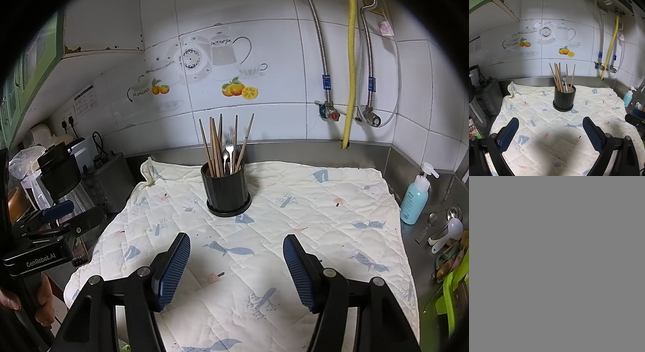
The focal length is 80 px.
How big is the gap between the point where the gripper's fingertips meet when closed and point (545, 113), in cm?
28.0

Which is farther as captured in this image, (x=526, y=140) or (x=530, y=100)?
(x=530, y=100)

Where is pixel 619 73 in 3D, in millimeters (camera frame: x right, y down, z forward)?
(562, -143, 588)

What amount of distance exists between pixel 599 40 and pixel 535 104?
0.591 metres

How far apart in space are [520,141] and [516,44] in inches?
18.87

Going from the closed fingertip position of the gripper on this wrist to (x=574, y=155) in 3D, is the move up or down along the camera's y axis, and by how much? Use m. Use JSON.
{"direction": "down", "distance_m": 0.186}

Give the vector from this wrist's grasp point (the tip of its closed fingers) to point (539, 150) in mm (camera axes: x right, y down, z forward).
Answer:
(-46, 171, 99)

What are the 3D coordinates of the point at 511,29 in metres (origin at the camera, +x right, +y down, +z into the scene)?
(-0.246, -0.336, 0.330)

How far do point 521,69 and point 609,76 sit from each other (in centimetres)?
67.8

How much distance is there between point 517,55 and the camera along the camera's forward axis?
41.7 centimetres

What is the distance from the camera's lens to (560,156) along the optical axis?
0.691ft

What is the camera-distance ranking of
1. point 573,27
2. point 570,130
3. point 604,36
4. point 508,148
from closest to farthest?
point 508,148 → point 570,130 → point 573,27 → point 604,36

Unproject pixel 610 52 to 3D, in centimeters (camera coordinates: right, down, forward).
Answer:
(37.7, -25.1, 46.1)

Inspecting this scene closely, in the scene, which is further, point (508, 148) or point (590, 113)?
point (590, 113)

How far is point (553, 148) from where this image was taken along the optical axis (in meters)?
0.237

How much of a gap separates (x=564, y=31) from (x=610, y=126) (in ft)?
1.858

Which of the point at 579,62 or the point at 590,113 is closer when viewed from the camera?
the point at 590,113

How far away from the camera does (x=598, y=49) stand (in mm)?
488

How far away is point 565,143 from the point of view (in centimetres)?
25.8

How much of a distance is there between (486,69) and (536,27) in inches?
16.29

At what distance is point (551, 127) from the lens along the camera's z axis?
0.320 meters

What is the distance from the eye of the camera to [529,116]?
0.361 metres

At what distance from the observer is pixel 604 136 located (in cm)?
6.5

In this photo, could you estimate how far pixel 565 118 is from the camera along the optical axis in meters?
0.373

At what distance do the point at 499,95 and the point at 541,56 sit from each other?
0.328 m

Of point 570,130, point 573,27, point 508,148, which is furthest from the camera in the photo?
point 573,27

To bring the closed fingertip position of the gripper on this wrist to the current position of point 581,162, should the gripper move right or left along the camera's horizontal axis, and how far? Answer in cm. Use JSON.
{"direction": "right", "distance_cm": 10.0}
